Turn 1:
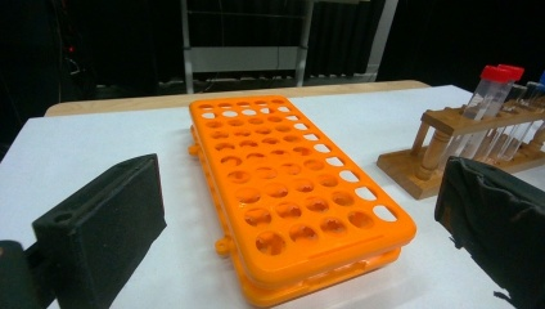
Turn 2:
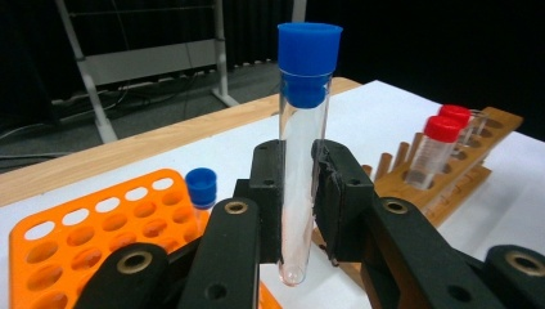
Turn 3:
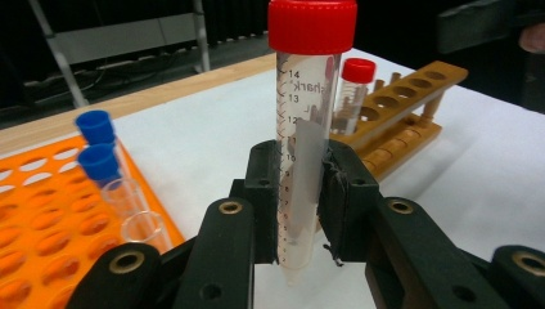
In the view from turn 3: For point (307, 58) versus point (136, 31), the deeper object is point (136, 31).
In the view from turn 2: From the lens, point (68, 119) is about 164.0 cm away.
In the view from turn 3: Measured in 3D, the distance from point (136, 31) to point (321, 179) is 174.5 cm.
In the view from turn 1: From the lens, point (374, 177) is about 32.0 cm away.
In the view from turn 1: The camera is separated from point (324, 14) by 222.4 cm.
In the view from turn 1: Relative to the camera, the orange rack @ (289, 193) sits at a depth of 21.0 cm.
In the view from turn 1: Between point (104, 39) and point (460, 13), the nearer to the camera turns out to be point (460, 13).
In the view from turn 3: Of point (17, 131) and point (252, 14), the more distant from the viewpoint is point (252, 14).
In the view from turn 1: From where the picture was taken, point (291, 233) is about 18.3 cm away.
